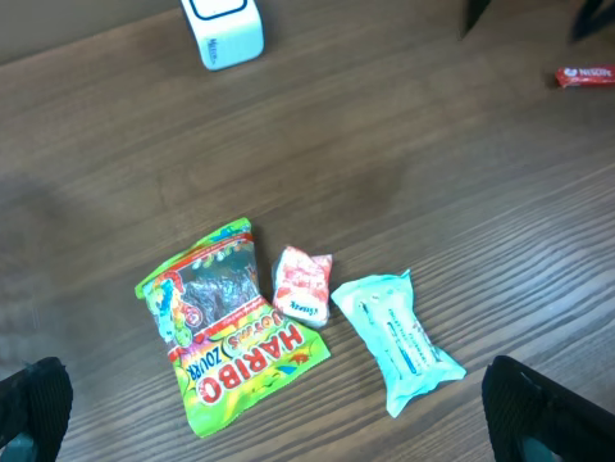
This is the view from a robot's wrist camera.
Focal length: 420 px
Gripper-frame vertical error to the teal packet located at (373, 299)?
down: 163 millimetres
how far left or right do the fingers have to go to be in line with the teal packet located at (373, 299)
right: 91 millimetres
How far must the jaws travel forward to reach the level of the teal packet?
261 millimetres
